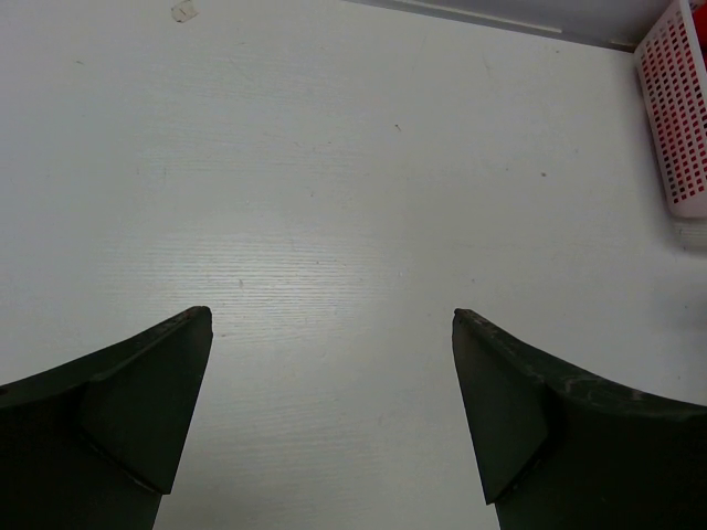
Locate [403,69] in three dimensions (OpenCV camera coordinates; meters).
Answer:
(0.072, -0.247, 0.533)

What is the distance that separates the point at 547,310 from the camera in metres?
0.514

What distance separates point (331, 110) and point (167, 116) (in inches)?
6.91

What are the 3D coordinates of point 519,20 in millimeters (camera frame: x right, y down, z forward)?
(251, -358, 617)

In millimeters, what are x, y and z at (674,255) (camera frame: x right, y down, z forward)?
(457, -19, 595)

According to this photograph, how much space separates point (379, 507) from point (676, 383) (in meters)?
0.420

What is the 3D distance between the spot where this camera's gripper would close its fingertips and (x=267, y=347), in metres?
0.278

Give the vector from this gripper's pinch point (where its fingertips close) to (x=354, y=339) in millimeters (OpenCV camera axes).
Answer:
(14, 54, 290)

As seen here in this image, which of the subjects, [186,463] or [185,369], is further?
[186,463]

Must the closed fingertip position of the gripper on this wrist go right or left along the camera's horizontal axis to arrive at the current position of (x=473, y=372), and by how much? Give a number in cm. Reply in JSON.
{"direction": "right", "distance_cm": 4.2}

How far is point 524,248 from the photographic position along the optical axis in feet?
1.719

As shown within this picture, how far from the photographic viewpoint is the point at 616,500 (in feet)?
0.206

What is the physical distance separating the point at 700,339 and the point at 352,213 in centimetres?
50.3

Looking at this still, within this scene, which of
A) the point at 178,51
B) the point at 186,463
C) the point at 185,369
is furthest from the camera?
the point at 178,51

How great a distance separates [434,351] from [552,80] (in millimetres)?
427

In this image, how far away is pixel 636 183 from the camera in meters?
0.604

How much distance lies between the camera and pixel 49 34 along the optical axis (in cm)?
42.0

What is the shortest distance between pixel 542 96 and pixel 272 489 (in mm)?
586

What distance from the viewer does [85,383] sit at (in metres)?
0.082

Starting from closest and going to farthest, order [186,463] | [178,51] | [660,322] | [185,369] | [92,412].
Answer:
[92,412] < [185,369] < [186,463] < [178,51] < [660,322]

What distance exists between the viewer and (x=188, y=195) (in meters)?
0.424

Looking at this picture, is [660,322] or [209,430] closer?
[209,430]

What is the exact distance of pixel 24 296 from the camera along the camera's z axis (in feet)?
1.197

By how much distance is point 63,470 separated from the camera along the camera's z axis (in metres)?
0.074

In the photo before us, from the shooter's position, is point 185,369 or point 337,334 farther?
point 337,334

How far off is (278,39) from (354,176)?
18.2 centimetres

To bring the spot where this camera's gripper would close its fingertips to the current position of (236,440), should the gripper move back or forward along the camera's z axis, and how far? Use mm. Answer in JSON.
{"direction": "forward", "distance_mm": 238}
